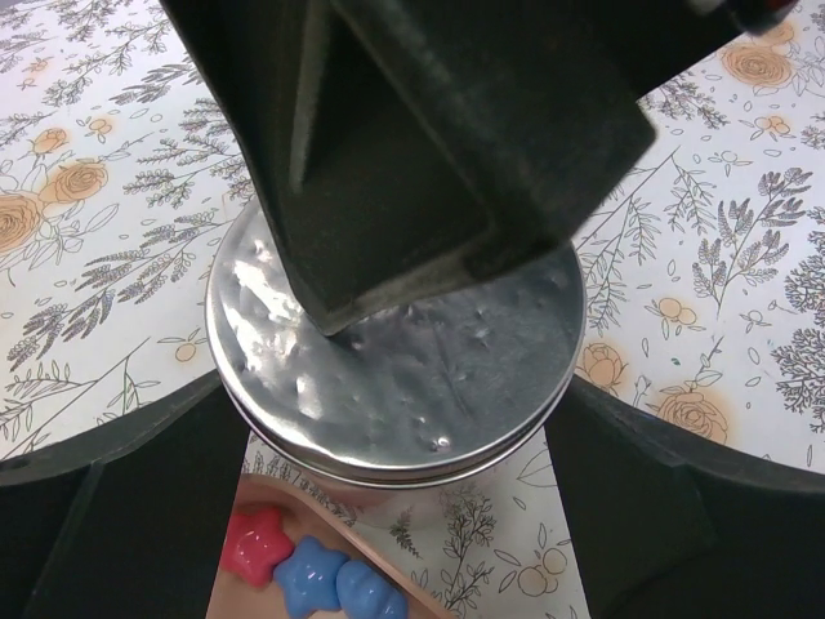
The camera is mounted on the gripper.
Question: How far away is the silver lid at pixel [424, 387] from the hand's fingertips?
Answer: approx. 54 millimeters

